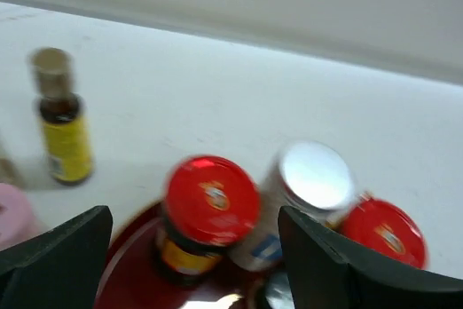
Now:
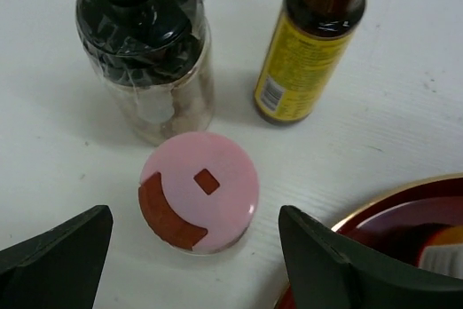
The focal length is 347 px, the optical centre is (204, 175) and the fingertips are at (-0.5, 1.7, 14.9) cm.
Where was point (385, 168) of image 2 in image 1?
[148, 197]
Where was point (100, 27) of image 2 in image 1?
out of view
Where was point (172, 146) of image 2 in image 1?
out of view
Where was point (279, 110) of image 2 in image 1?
[66, 174]
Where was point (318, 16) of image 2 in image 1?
[54, 113]
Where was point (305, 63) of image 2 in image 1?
[61, 140]
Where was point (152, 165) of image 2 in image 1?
out of view
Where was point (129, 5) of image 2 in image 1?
out of view
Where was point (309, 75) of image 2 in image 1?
[68, 147]
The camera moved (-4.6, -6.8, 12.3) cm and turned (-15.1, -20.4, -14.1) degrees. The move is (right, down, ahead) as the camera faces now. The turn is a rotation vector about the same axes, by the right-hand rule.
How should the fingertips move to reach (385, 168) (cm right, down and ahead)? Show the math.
In image 1: (148, 197)
Lens distortion: small
With the camera's turn undone = (148, 197) rotated by (15.1, 20.4, 14.1) degrees = (280, 105)
Disparity in x = 280 - 385 = -105 px
Pixels from centre = 280 - 204 = 76 px
Depth = (focal length × move right - pixels from centre × move ahead) / disparity = (347 × (-4.6) - 76 × 12.3) / (-105) = (-1596.2 - 934.8) / (-105) = -2531 / (-105) = 24.1 cm
Right of the camera = (x - centre x) × depth / focal length = (385 - 204) × 24.1 / 347 = 12.6 cm
Down from the camera = (y - centre y) × depth / focal length = (168 - 175) × 24.1 / 347 = -0.5 cm
Offset = (right, down, depth) - fingertips = (12.6, -0.5, 24.1) - (-0.5, 1.7, 14.9) = (13.1, -2.2, 9.2) cm
Would closing now pinch that exact spot? no
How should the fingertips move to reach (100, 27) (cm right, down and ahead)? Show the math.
In image 1: out of view, so can't triangulate
Depth by eye ≈ 14.4 cm
Right of the camera = (x - centre x) × depth / focal length = (100 - 204) × 14.4 / 347 = -4.3 cm
Down from the camera = (y - centre y) × depth / focal length = (27 - 175) × 14.4 / 347 = -6.1 cm
Offset = (right, down, depth) - fingertips = (-4.3, -6.1, 14.4) - (-0.5, 1.7, 14.9) = (-3.8, -7.8, -0.5) cm
Would closing now pinch that exact spot? no
